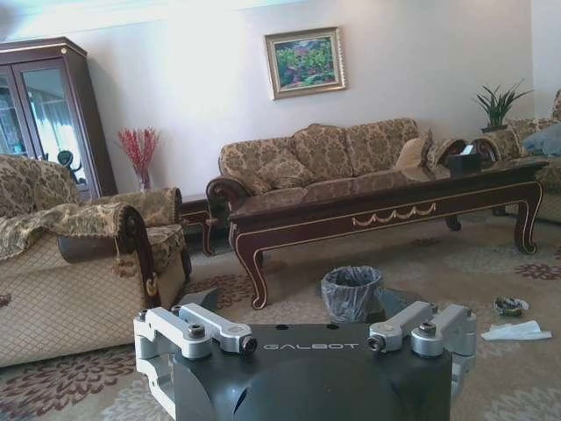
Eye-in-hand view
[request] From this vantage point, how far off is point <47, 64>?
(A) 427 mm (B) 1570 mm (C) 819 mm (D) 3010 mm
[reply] D
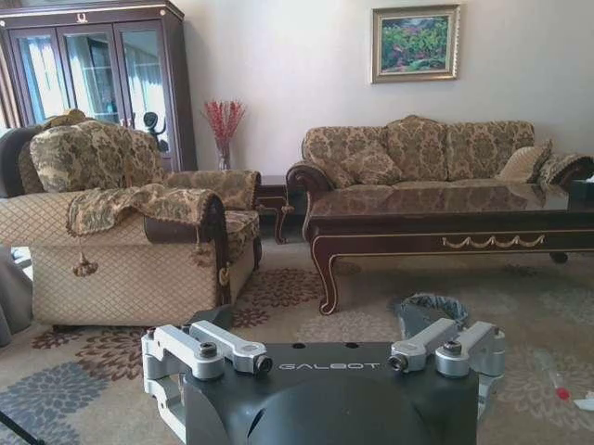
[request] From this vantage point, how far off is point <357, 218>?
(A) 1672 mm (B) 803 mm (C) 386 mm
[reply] A
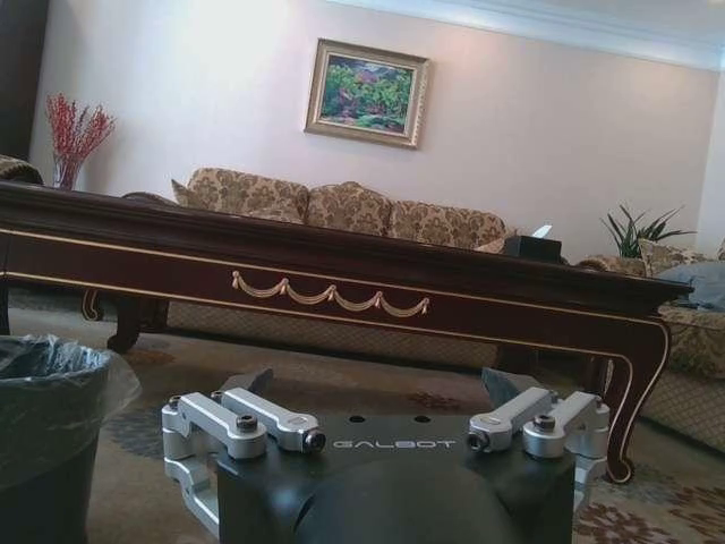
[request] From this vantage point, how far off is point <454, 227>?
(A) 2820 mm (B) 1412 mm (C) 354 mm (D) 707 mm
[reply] A
